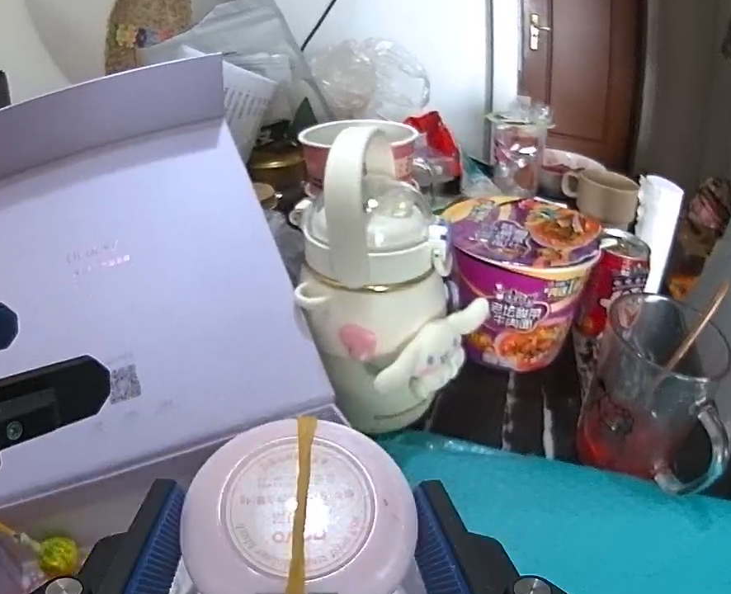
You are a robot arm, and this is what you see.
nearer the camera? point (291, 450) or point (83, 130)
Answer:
It looks like point (291, 450) is nearer.
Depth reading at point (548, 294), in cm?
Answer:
About 35.4 centimetres.
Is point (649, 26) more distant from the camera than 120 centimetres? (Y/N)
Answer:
Y
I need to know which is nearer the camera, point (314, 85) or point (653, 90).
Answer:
Point (314, 85) is closest.
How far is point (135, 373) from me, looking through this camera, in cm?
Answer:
25.4 centimetres.
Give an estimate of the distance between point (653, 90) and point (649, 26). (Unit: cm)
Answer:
45.3 centimetres or so.
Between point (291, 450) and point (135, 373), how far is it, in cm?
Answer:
Around 17.5 centimetres, point to point.
